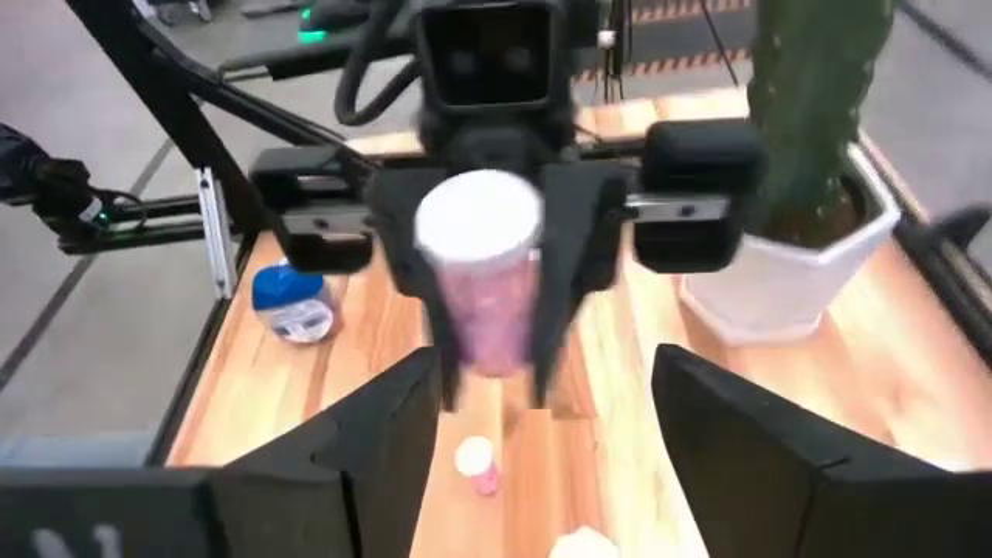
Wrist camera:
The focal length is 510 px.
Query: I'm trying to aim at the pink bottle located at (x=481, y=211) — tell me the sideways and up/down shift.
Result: left: 0.6 inches, up: 1.2 inches
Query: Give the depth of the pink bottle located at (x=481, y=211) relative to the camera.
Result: 4.6 inches
